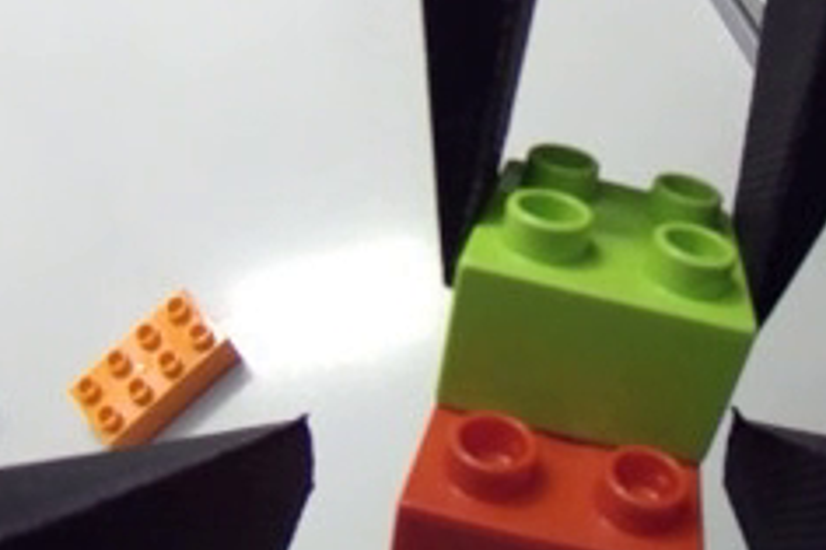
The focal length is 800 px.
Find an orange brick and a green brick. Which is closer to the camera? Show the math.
Orange brick: at (173, 355), depth ≈ 27.5 cm
Green brick: at (600, 320), depth ≈ 7.9 cm
Depths: 7.9 < 27.5
Answer: green brick
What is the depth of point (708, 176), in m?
0.345
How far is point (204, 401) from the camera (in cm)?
28.8
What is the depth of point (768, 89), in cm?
9.9
